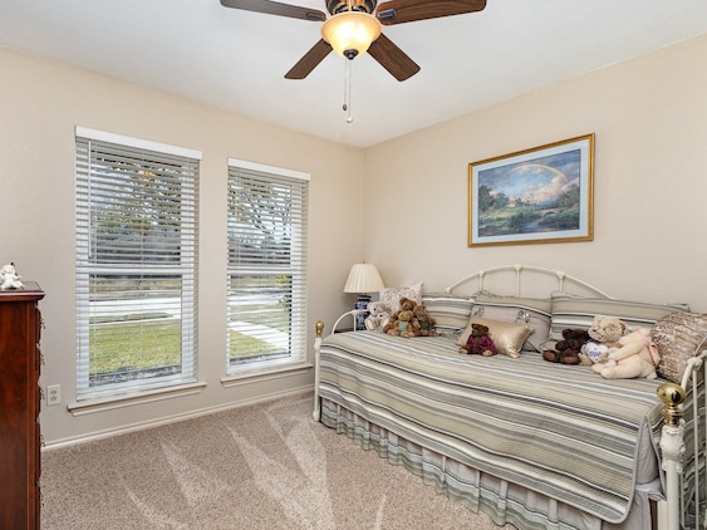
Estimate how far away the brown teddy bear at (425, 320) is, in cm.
291.4
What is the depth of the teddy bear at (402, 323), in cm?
289.1
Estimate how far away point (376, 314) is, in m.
3.258
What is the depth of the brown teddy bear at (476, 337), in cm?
230.9
